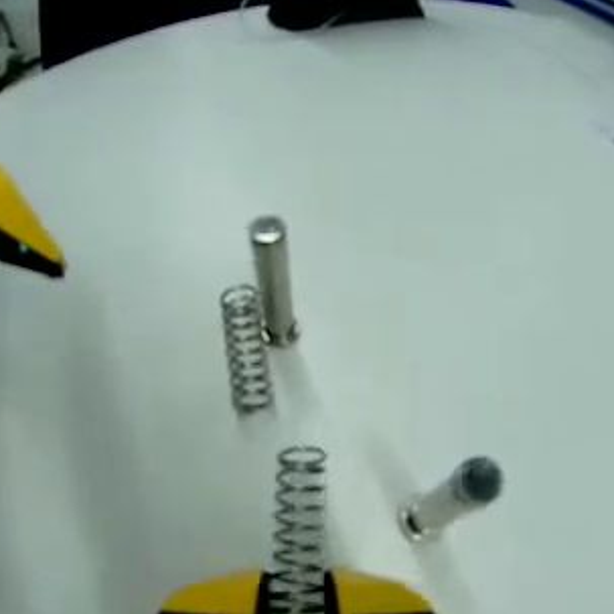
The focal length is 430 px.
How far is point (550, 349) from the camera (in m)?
0.167
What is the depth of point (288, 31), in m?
0.385
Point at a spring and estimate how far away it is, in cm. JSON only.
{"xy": [298, 570], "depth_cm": 13.0}
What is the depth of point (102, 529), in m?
0.137
